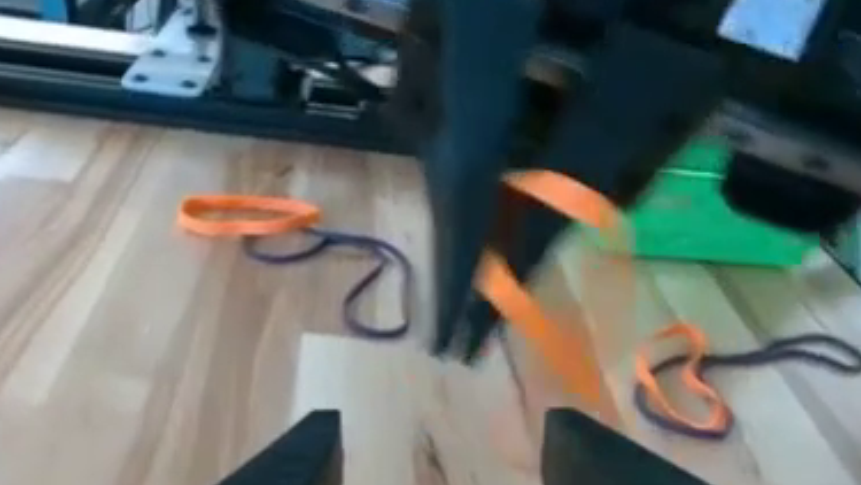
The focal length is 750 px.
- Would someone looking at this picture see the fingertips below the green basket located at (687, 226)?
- Yes.
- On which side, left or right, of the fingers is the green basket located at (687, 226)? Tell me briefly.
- Right, that's it.
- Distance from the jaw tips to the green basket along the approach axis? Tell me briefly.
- 11.7 inches ahead.
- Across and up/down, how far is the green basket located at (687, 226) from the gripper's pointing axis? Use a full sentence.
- The gripper should go 6.0 inches to the right and 1.4 inches down.
